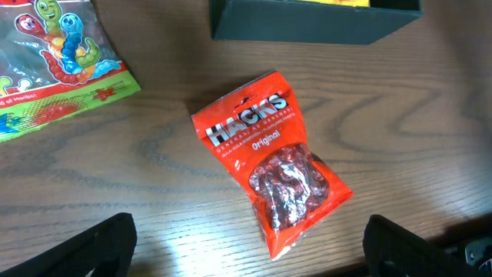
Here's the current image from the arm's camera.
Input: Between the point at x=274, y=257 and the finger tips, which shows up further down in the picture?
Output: The point at x=274, y=257.
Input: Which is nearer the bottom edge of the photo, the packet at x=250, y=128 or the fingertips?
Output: The fingertips.
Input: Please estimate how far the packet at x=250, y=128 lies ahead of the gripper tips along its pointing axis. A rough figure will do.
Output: 0.15m.
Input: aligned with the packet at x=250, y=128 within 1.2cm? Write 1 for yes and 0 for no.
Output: 0
